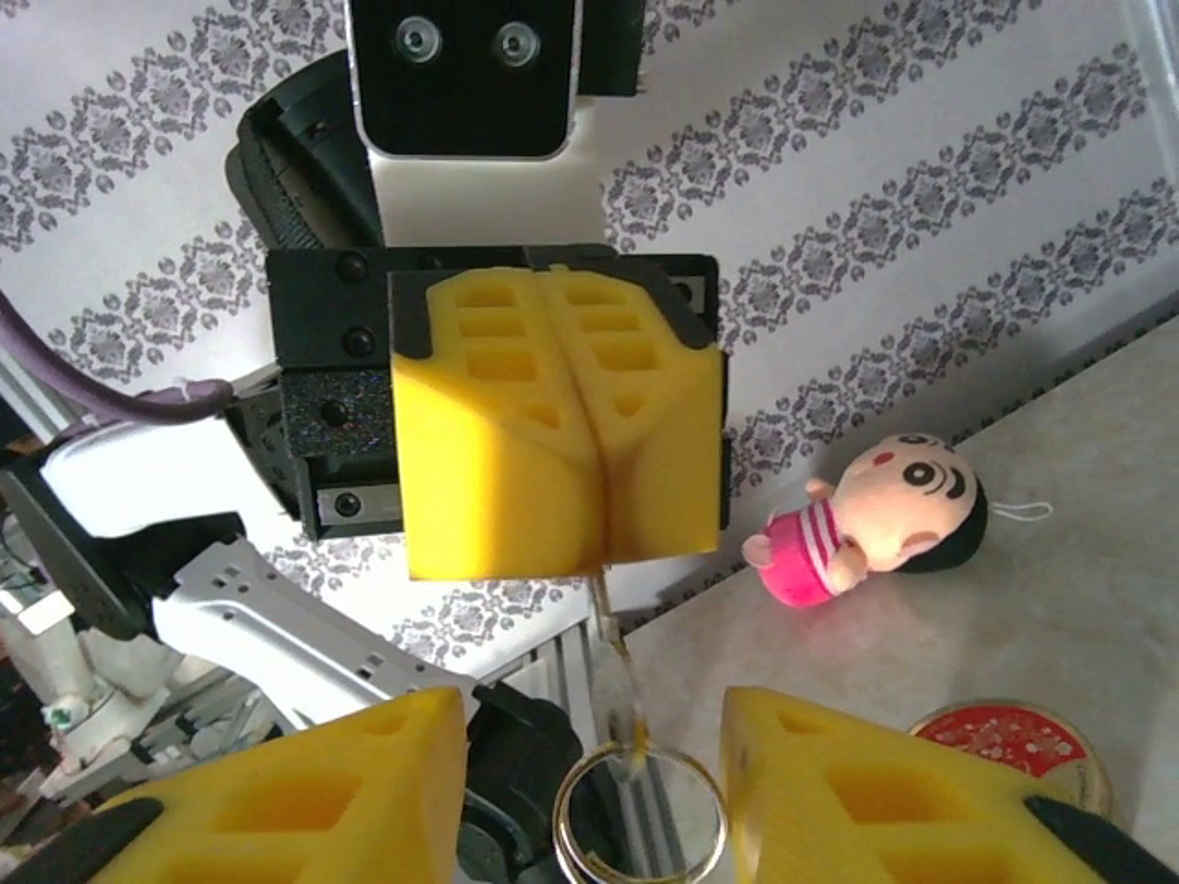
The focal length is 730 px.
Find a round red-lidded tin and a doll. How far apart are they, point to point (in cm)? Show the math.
Round red-lidded tin: at (1017, 735), depth ~ 36.0 cm
Doll: at (907, 507), depth ~ 51.0 cm
Gap in the image plane ~ 10.3 cm
Depth gap = 51.0 - 36.0 = 15.0 cm
Straight-line distance = sqrt(gap in the image plane**2 + depth gap**2) = sqrt(10.3**2 + 15.0**2) = 18.2 cm
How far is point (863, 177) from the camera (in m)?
0.669
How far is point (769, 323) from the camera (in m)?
0.699
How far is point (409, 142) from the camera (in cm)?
14.3
